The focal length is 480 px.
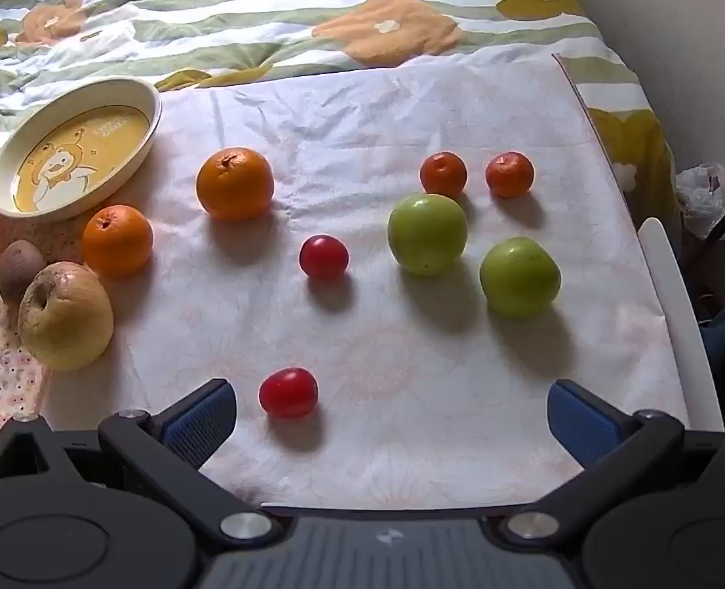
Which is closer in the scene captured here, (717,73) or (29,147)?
(29,147)

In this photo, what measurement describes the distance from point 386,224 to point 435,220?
65mm

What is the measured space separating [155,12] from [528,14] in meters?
0.851

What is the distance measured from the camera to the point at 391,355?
310 millimetres

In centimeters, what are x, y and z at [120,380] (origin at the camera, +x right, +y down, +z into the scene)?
(-16.6, 6.0, 30.3)

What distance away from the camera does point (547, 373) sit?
0.296 metres

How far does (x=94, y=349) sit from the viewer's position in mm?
287

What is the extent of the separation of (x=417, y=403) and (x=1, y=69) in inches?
50.04

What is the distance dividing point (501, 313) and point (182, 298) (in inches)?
8.71

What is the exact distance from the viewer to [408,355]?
0.309 m

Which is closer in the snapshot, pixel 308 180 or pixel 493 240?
pixel 493 240

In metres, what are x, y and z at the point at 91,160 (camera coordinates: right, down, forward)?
(-0.267, -0.127, 0.413)

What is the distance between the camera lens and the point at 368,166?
0.399 meters

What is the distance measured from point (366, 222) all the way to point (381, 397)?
0.457 feet

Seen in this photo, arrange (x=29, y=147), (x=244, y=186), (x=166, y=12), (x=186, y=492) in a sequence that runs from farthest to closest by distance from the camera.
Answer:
(x=166, y=12) → (x=29, y=147) → (x=244, y=186) → (x=186, y=492)

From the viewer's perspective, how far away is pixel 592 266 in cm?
33.5

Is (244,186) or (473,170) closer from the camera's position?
(244,186)

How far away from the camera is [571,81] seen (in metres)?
0.454

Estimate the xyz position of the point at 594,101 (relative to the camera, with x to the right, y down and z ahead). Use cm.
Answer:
(37.4, -30.9, 68.2)

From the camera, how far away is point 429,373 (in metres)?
0.302

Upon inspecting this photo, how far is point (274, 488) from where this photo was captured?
263 mm

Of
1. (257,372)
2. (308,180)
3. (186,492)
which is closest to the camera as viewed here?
(186,492)

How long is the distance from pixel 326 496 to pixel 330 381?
73 millimetres
